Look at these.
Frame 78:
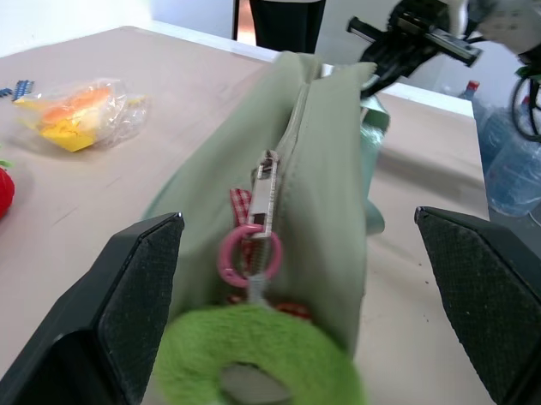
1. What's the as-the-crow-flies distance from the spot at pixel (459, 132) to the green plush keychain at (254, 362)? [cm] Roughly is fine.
54 cm
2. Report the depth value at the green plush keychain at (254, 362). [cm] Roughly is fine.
10 cm
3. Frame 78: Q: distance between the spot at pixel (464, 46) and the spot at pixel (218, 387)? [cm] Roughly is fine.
30 cm
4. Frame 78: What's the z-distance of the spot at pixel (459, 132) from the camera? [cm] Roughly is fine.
52 cm
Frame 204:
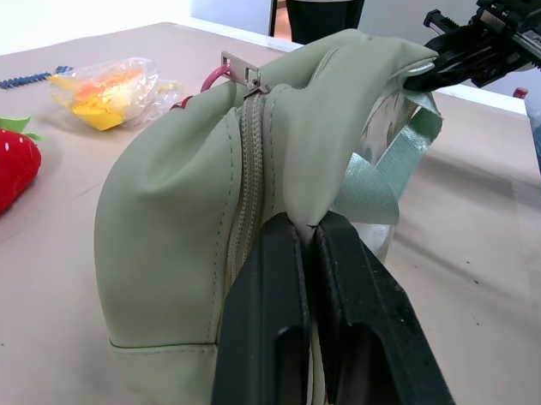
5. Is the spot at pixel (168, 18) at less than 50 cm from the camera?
no
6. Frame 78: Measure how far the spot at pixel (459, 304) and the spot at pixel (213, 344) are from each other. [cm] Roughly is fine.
7 cm
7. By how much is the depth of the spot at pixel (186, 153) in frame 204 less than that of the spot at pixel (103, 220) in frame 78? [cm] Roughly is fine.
19 cm
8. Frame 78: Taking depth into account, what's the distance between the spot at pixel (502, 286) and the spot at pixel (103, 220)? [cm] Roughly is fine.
31 cm
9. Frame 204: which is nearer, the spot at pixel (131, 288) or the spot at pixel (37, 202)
the spot at pixel (131, 288)
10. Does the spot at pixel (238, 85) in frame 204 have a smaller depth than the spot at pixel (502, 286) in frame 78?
no
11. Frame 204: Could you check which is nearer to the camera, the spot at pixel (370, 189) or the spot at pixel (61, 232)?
the spot at pixel (370, 189)
